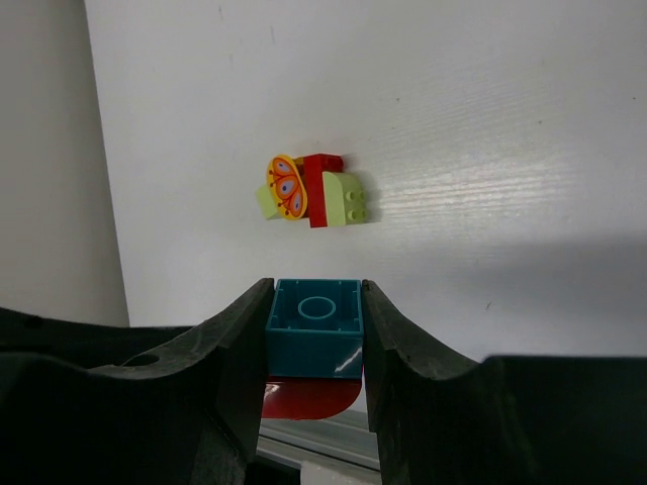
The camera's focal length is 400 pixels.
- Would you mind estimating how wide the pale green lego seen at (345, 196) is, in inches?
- ~1.4 inches
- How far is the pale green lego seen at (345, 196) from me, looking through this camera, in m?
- ~0.332 meters
